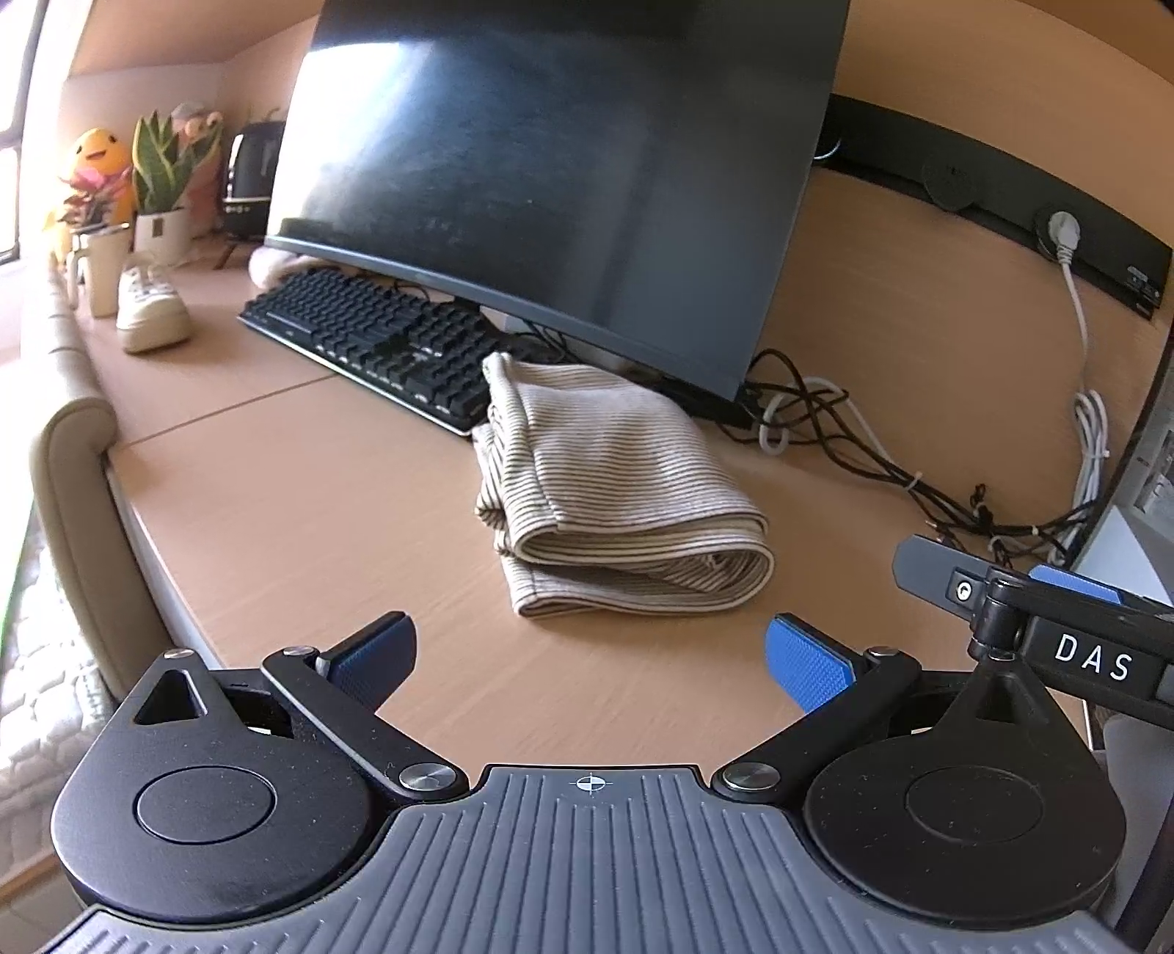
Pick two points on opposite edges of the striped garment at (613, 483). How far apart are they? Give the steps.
Physical size ≈ 15.0 cm
Edges: (481, 486), (732, 481)
Size in the image = √((732 − 481)² + (486 − 481)²) = 251 px
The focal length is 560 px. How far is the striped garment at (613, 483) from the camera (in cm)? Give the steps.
Distance from the camera = focal length × physical size ÷ size in the image = 560 × 15.0 ÷ 251 = 33.5 cm
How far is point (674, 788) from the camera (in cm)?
6.0
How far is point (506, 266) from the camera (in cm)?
47.5
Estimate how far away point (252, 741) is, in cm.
6.3
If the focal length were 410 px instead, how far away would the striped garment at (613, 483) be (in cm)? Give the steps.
Distance from the camera = focal length × physical size ÷ size in the image = 410 × 15.0 ÷ 251 = 24.5 cm
